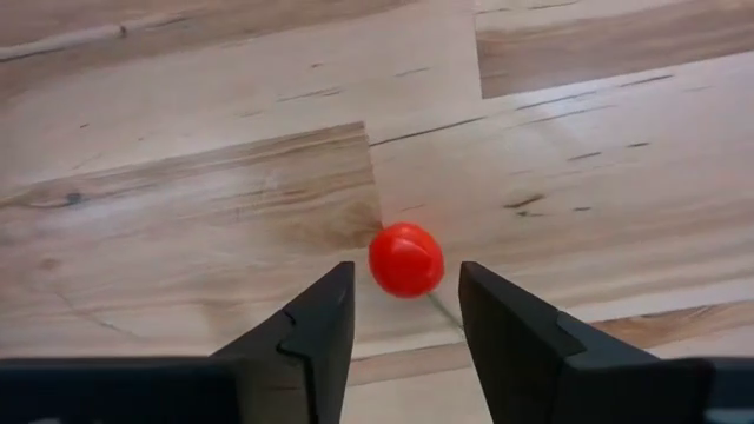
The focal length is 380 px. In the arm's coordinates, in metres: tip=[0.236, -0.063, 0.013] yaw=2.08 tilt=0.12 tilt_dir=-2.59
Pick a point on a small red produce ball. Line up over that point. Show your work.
Small red produce ball: at (407, 265)
Going straight down, the gripper lands at: (411, 262)
Offset right in the picture ≈ -0.001 m
Offset up in the picture ≈ 0.000 m
Picture right, in the arm's axes = (cos(yaw), sin(yaw)) = (cos(2.08), sin(2.08)) = (-0.487, 0.873)
Picture up, in the arm's axes = (-sin(yaw), cos(yaw)) = (-0.873, -0.487)
Move = offset right · picture right + offset up · picture up = -0.001 · (-0.487, 0.873) + 0.000 · (-0.873, -0.487) = (0.000, -0.001) m
Goal = tip + move = (0.236, -0.063) + (0.000, -0.001) = (0.236, -0.064) m
Length of the move = √(0.000² + (-0.001)²) = 0.001 m
Already lined up (within 0.02 m)? 0.001 < 0.02, so yes
